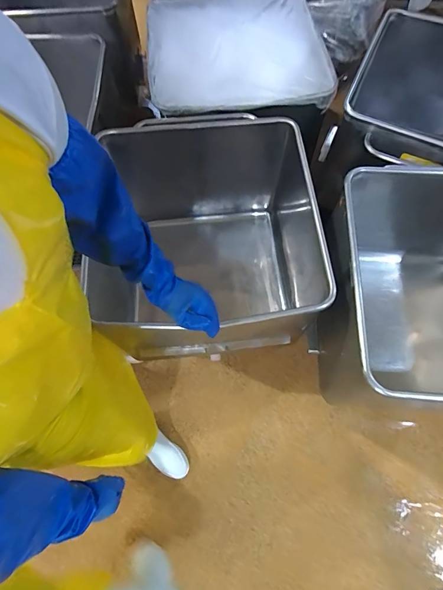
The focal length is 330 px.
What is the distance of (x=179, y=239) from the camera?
146.1 centimetres

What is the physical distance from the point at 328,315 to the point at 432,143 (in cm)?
63.1

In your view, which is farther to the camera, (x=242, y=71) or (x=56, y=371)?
(x=242, y=71)

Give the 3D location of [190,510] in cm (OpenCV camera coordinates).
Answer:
(-11.3, 78.5, 121.0)

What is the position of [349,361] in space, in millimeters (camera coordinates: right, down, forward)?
(433, 224, 1119)

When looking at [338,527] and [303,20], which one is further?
[303,20]

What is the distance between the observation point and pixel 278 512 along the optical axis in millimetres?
1194

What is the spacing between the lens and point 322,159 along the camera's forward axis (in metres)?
1.53

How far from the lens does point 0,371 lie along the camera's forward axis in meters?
0.25

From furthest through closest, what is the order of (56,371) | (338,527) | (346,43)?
(346,43), (338,527), (56,371)

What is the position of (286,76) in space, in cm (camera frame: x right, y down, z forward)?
(23.7, -79.8, 121.4)

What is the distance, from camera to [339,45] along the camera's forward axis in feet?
4.89

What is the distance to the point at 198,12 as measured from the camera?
4.371 ft

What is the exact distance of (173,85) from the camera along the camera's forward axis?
3.927ft

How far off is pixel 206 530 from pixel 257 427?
0.39 metres

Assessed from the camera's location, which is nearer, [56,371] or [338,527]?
[56,371]

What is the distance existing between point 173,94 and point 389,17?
0.89 metres

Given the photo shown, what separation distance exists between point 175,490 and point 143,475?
0.13 m

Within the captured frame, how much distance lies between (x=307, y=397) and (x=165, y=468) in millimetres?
609

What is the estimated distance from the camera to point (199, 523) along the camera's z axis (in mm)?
1188

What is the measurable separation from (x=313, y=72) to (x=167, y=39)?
56.5cm

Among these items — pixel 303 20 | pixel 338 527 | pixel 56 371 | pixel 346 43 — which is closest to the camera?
pixel 56 371

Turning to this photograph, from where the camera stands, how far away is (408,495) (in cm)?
120.7
